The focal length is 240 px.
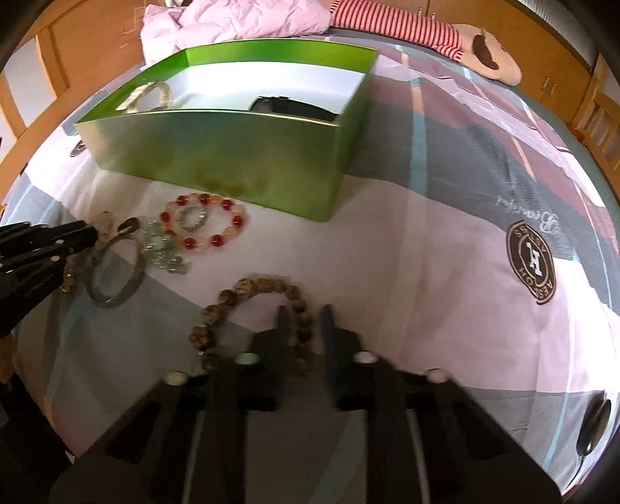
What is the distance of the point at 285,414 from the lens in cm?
9.9

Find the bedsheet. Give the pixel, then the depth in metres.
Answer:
(446,271), 0.137 metres

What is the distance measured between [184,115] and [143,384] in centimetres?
15.5

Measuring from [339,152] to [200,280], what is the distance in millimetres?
106

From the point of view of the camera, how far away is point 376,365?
7.4cm

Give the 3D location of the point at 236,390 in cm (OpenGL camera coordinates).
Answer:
(-2.1, -4.2, -6.2)

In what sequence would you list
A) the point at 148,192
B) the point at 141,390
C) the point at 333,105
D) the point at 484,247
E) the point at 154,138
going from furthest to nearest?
the point at 333,105 → the point at 148,192 → the point at 484,247 → the point at 154,138 → the point at 141,390

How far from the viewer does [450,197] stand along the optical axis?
0.169m

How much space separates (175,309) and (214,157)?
93 mm

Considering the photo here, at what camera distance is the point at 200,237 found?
0.480 feet

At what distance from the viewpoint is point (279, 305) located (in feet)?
0.415

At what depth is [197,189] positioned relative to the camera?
6.51 inches

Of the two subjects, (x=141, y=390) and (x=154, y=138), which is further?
(x=154, y=138)

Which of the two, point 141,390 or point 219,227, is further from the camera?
point 219,227

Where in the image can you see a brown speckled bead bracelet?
[255, 287]

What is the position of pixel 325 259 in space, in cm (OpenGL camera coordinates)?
(1.1, -0.4, -14.0)

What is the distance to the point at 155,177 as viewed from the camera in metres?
0.168

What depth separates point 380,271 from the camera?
0.137 meters

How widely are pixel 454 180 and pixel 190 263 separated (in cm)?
22.3
